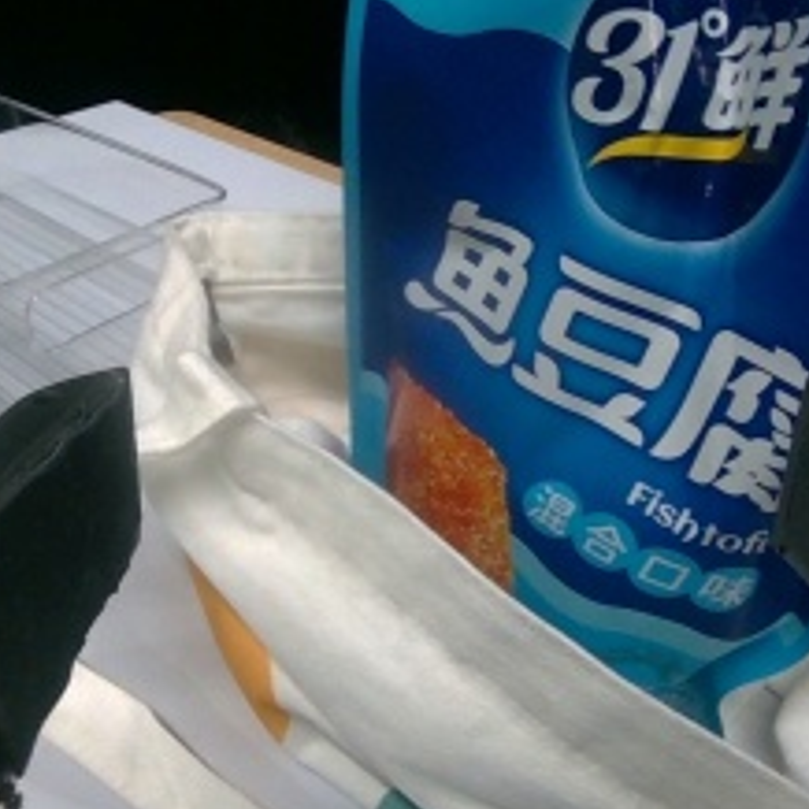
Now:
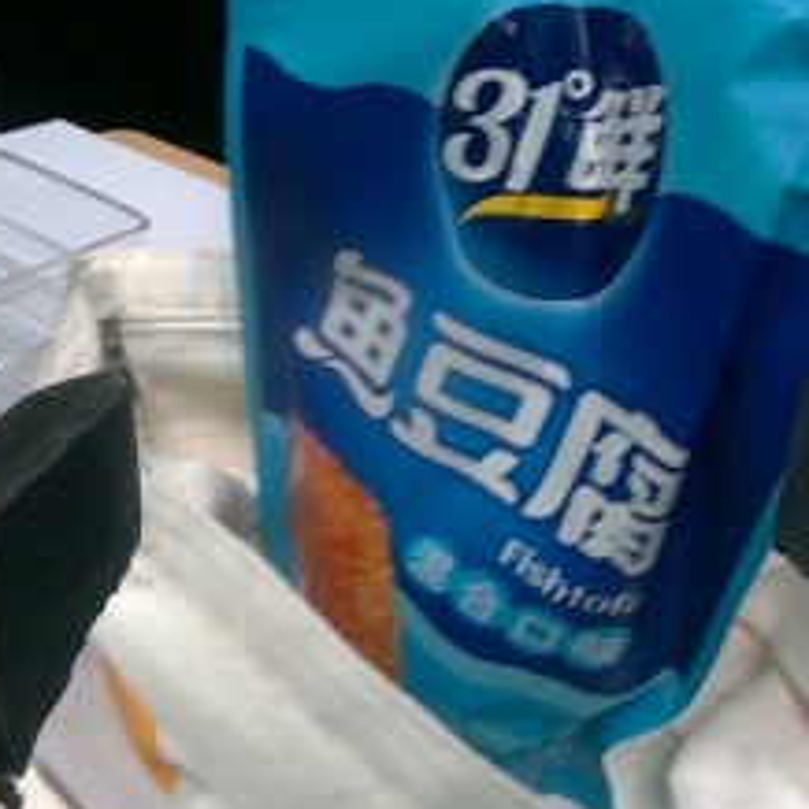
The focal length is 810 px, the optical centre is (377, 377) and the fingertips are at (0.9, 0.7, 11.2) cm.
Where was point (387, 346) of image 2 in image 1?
[506, 294]
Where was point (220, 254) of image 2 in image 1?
[314, 216]
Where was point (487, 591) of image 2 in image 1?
[612, 534]
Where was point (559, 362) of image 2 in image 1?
[689, 305]
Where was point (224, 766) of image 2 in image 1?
[352, 703]
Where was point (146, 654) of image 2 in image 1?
[269, 597]
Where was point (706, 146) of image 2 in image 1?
out of view
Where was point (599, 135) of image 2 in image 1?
[736, 74]
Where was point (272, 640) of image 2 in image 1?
[405, 579]
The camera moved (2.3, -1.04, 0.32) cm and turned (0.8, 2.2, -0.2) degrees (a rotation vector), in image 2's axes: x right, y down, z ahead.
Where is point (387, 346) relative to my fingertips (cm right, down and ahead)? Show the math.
Match in image 1: (506, 294)
Lens distortion: small
With the camera's turn undone = (506, 294) rotated by (-0.8, -2.2, 0.2) degrees = (474, 306)
Disparity in x = 474 − 387 = 87 px
Pixels from centre = 474 − 377 = 97 px
Depth = (focal length × move right − pixels from centre × move ahead) ÷ disparity = (810 × 2.3 − 97 × 0.32) ÷ 87 = (1863 − 31.04) ÷ 87 = 1831.96 ÷ 87 = 21.1 cm
Right of the camera = (x − centre x) × depth ÷ focal length = (387 − 377) × 21.1 ÷ 810 = 0.3 cm
Down from the camera = (y − centre y) × depth ÷ focal length = (346 − 377) × 21.1 ÷ 810 = -0.8 cm
Offset = (right, down, depth) − fingertips = (0.3, -0.8, 21.1) − (0.9, 0.7, 11.2) = (-0.6, -1.5, 9.9) cm
Would closing now pinch that exact spot? no
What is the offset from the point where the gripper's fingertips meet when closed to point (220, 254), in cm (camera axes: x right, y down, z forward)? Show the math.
Match in image 1: (314, 216)
Lens distortion: small
With the camera's turn undone = (314, 216) rotated by (-0.8, -2.2, 0.2) degrees = (283, 227)
Disparity in x = 283 − 220 = 63 px
Pixels from centre = 283 − 377 = -94 px
Depth = (focal length × move right − pixels from centre × move ahead) ÷ disparity = (810 × 2.3 − (-94) × 0.32) ÷ 63 = (1863 − (-30.08)) ÷ 63 = 1893.08 ÷ 63 = 30.0 cm
Right of the camera = (x − centre x) × depth ÷ focal length = (220 − 377) × 30.0 ÷ 810 = -5.8 cm
Down from the camera = (y − centre y) × depth ÷ focal length = (254 − 377) × 30.0 ÷ 810 = -4.6 cm
Offset = (right, down, depth) − fingertips = (-5.8, -4.6, 30.0) − (0.9, 0.7, 11.2) = (-6.7, -5.3, 18.8) cm
Would closing now pinch that exact spot? no
